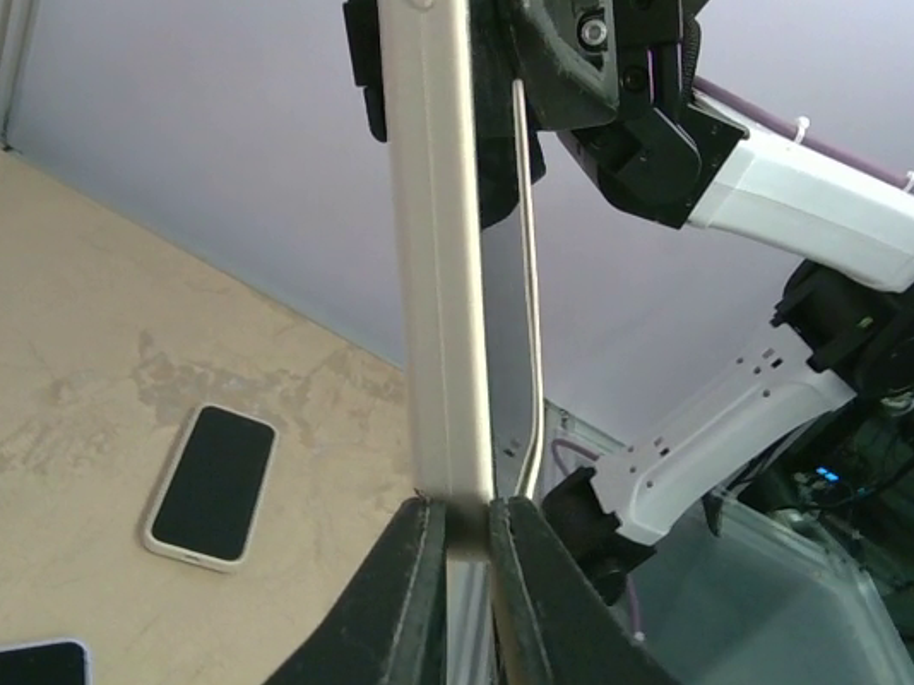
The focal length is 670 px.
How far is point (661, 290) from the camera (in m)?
0.804
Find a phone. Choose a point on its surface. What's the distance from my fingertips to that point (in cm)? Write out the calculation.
Where the fingertips would meet: at (466, 533), depth ≈ 9.5 cm
Phone: at (206, 504), depth ≈ 51.2 cm
Forward = object depth - fingertip depth = 51.2 - 9.5 = 41.7 cm
Right of the fingertips ≈ -19.5 cm
Down from the fingertips ≈ 12.6 cm
Distance = √(forward² + right² + down²) = √(41.7² + (-19.5)² + 12.6²) = 47.7 cm
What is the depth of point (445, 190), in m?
0.087
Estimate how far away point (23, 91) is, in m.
0.786
